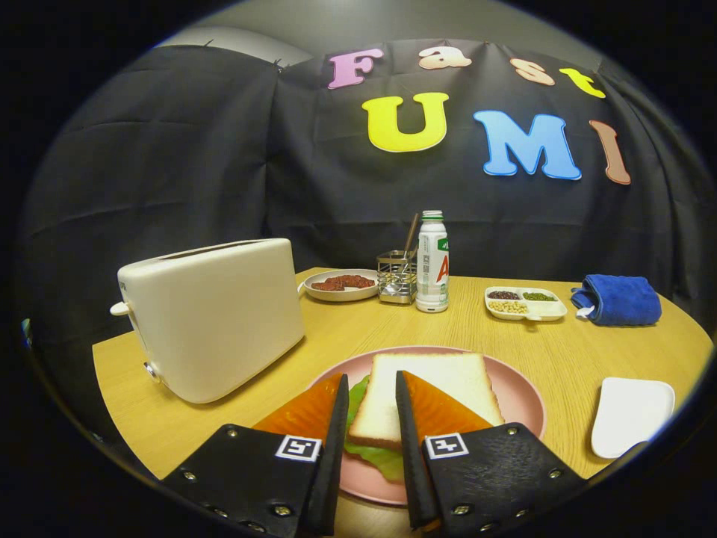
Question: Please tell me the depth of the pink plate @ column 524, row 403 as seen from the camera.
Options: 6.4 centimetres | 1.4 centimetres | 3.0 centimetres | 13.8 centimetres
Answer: 13.8 centimetres

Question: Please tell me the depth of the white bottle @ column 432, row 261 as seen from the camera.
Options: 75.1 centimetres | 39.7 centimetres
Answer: 39.7 centimetres

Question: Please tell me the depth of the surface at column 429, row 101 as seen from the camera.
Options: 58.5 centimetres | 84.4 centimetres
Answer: 58.5 centimetres

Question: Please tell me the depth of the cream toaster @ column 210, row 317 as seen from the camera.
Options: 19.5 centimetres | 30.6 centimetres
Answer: 19.5 centimetres

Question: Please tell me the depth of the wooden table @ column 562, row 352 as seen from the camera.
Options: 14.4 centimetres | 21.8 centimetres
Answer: 21.8 centimetres

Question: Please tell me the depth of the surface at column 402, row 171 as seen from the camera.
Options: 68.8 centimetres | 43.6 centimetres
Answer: 68.8 centimetres

